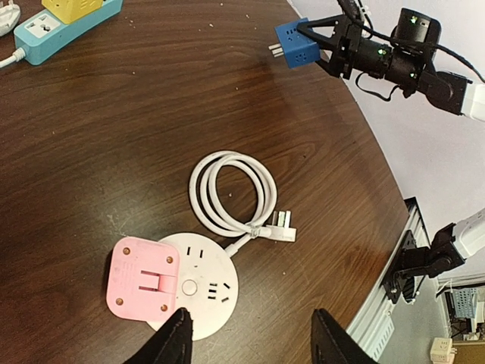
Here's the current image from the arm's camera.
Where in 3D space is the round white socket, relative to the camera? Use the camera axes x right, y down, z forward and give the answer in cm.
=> (-3.8, 8.9, 22.2)
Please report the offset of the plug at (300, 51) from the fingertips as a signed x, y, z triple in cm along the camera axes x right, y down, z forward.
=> (8.0, -27.0, 26.1)
